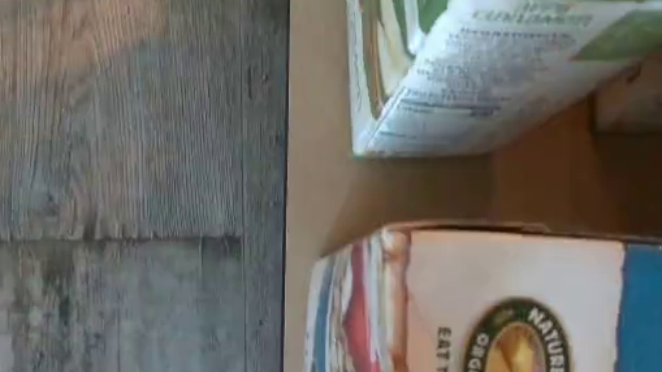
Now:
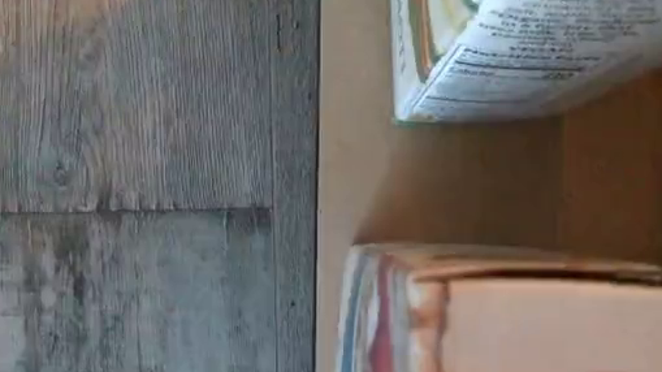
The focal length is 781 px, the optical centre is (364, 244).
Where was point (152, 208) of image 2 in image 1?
[134, 237]
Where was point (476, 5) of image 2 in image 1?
[414, 56]
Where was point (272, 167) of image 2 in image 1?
[243, 200]
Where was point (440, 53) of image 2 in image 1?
[389, 95]
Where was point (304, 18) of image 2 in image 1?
[272, 71]
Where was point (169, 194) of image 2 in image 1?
[150, 224]
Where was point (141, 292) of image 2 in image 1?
[122, 312]
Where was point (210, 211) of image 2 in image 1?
[186, 239]
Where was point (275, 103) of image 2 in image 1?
[245, 144]
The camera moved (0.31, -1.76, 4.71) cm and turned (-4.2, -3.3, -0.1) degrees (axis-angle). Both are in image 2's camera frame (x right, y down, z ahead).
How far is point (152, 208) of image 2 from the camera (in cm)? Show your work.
In image 1: (134, 237)
Lens distortion: small
With the camera's turn undone = (134, 237) rotated by (4.2, 3.3, 0.1) degrees = (182, 180)
Disparity in x = 182 - 152 = 30 px
Pixels from centre = 182 - 364 = -182 px
Depth = (focal length × move right - pixels from centre × move ahead) / disparity = (781 × 0.31 - (-182) × 4.71) / 30 = (242.11 - (-857.22)) / 30 = 1099.33 / 30 = 36.6 cm
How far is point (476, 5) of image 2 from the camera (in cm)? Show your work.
In image 1: (414, 56)
Lens distortion: small
With the camera's turn undone = (414, 56) rotated by (4.2, 3.3, 0.1) degrees = (461, -7)
Disparity in x = 461 - 476 = -15 px
Pixels from centre = 461 - 364 = 97 px
Depth = (focal length × move right - pixels from centre × move ahead) / disparity = (781 × 0.31 - 97 × 4.71) / (-15) = (242.11 - 456.87) / (-15) = -214.76 / (-15) = 14.3 cm
